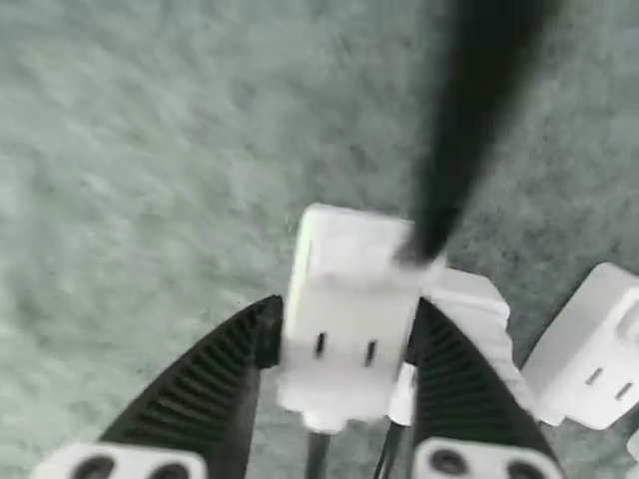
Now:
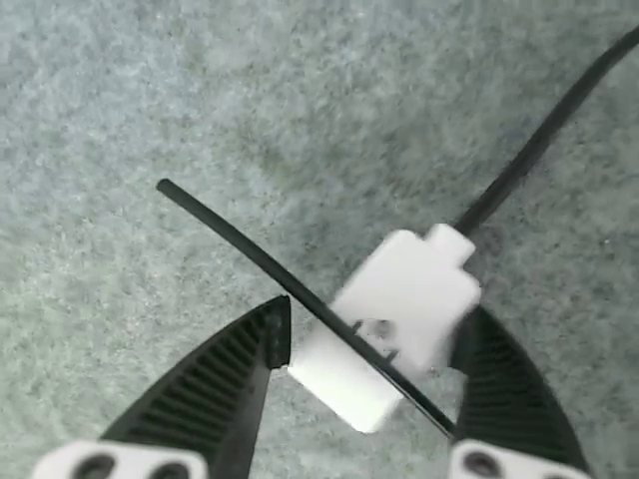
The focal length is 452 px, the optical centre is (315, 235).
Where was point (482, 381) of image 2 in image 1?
on the gripper
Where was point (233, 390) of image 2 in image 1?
on the gripper
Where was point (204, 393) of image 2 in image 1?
on the gripper
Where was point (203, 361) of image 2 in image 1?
on the gripper
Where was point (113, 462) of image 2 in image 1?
on the gripper
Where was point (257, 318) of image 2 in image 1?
on the gripper
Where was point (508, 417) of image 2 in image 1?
on the gripper
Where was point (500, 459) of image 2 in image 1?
on the gripper
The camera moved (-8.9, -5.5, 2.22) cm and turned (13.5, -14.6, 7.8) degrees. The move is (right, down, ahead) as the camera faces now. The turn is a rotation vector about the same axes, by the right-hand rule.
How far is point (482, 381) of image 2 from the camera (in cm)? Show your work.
In image 1: it moves with the camera, so can't triangulate
Depth by eye: about 9.2 cm
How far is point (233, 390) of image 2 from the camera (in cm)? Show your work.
In image 1: it moves with the camera, so can't triangulate
Depth by eye: about 9.4 cm
